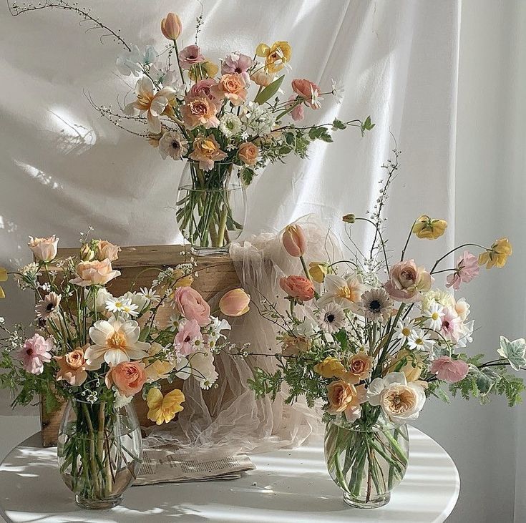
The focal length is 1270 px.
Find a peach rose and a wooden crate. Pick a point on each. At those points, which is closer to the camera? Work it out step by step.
Peach rose: at (94, 273), depth ~ 221.9 cm
Wooden crate: at (142, 277), depth ~ 265.9 cm
Comparison: 221.9 < 265.9
Answer: peach rose
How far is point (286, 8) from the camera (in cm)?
293.6
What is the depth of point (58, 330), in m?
2.301
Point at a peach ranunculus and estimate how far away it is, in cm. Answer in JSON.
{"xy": [408, 282], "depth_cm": 217.0}
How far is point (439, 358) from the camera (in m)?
2.230
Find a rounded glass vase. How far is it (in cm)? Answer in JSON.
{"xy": [99, 452], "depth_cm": 230.4}
